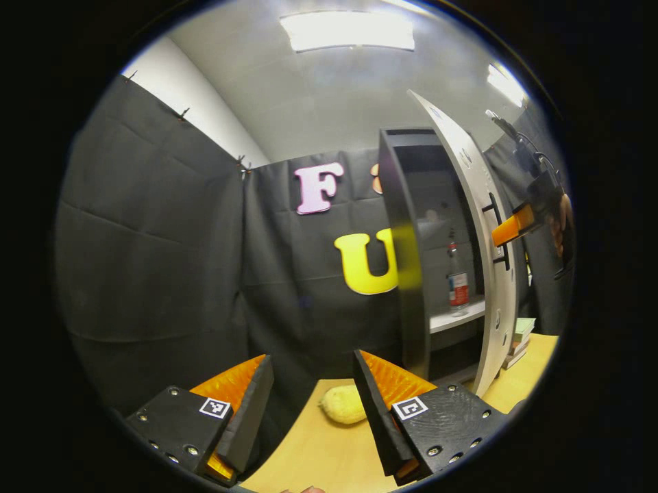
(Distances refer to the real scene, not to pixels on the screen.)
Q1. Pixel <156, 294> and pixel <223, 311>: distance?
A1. 15.0 inches.

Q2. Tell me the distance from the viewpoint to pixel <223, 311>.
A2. 37.3 inches.

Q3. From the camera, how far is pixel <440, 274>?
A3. 30.5 inches.

